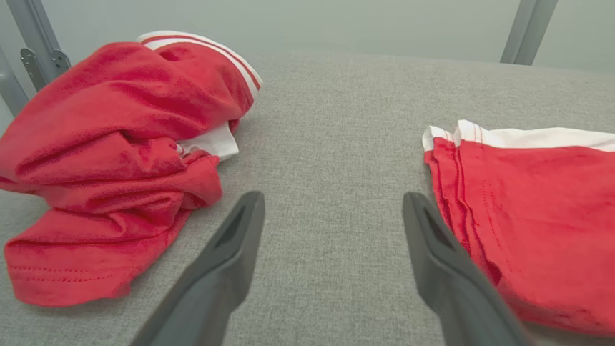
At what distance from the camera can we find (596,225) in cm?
18.7

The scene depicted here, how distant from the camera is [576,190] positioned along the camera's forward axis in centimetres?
20.8

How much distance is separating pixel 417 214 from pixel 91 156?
0.163 meters

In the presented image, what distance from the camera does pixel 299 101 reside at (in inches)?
12.86

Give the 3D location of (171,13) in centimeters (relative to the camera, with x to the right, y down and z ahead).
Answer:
(-27.5, -32.4, 72.6)

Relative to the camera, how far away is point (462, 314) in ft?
0.218

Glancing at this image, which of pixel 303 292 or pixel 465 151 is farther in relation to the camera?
pixel 465 151

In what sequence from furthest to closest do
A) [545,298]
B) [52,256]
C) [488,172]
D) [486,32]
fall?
[486,32]
[488,172]
[52,256]
[545,298]

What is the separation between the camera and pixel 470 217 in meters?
0.200

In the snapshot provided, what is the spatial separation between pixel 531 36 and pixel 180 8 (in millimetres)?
708

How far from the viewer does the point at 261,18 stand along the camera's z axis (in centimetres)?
71.6

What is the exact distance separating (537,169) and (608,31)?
0.676 metres

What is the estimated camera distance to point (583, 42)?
2.219 ft

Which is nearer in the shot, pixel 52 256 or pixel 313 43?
pixel 52 256

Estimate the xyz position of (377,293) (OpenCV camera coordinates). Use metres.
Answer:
(0.037, 0.063, 0.179)

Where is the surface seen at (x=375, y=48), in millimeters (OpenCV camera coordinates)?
(141, -258, 727)

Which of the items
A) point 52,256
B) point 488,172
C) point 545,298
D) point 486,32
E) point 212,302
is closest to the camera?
point 212,302

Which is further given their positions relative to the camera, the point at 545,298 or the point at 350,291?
the point at 350,291

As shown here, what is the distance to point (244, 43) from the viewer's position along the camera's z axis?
74.7 cm

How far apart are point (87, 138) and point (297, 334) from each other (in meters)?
0.142

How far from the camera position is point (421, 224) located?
8.8 centimetres

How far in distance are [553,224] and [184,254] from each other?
21.1 centimetres

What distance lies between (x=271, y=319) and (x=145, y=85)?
0.477 feet
